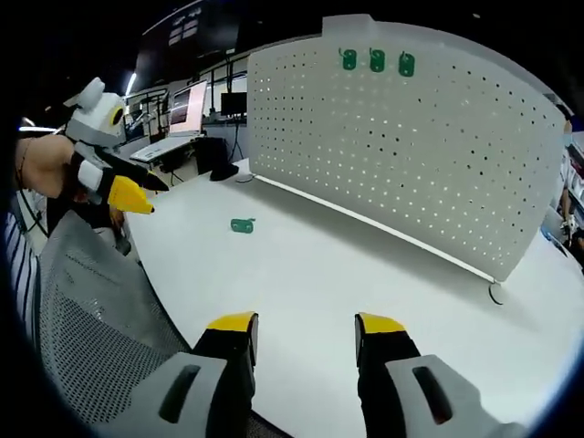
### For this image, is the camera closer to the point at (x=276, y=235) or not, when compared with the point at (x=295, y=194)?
Yes.

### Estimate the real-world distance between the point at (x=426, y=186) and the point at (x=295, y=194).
11.8 inches.

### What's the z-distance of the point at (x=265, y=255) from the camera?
11.8 inches.

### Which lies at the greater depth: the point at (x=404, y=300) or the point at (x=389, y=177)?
The point at (x=389, y=177).

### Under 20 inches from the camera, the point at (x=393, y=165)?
Yes.

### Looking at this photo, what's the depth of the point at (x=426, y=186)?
10.8 inches.

